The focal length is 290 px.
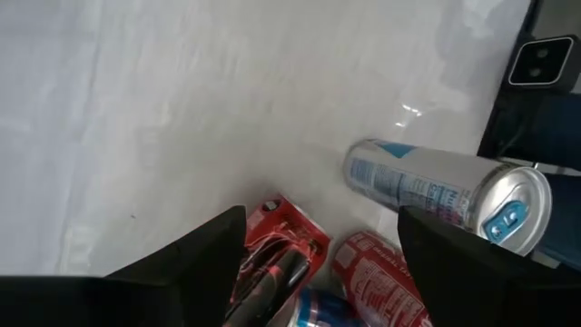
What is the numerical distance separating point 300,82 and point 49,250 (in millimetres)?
218

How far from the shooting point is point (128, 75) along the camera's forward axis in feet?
0.64

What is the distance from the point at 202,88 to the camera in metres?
0.21

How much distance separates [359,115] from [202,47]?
14.0cm

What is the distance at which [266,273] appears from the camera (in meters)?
0.18

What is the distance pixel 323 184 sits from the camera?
26.0cm

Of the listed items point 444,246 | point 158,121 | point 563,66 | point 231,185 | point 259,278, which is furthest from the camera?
point 563,66

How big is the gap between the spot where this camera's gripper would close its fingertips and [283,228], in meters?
0.09

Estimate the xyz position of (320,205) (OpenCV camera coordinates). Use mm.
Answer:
(24, 35, 263)

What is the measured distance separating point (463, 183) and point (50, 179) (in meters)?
0.25

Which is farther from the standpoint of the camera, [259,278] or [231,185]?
[231,185]

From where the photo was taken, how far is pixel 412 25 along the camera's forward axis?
26.1 centimetres

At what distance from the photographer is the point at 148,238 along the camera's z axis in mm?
220

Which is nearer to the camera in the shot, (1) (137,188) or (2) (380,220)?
(1) (137,188)

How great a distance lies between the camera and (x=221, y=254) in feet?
0.26

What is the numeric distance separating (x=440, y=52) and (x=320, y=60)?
12.5 cm

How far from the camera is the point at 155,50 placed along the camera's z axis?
199 millimetres

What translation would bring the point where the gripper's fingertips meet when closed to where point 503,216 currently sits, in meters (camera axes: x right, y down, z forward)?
(0.096, 0.006, 0.037)

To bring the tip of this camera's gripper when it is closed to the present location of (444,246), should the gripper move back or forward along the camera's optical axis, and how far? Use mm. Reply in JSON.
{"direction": "back", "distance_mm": 32}

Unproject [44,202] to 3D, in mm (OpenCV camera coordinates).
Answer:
(-166, 24, 194)

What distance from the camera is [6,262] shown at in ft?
0.63

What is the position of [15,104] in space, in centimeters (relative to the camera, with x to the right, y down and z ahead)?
(-17.1, -3.8, 18.0)

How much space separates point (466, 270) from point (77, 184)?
0.749 feet

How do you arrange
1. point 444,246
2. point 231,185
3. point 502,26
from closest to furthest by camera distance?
point 444,246 → point 231,185 → point 502,26

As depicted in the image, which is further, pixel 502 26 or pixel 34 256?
pixel 502 26

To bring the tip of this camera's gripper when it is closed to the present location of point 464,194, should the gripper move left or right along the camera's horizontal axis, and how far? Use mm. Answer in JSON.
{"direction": "right", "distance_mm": 79}

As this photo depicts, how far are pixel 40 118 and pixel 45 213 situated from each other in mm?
63
